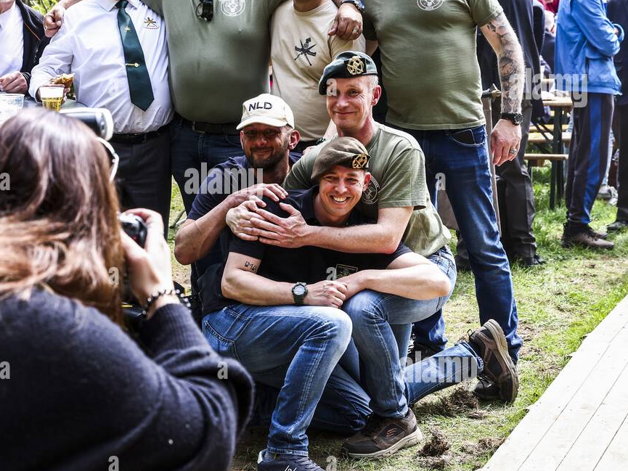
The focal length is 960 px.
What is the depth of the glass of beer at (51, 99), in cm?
428.9
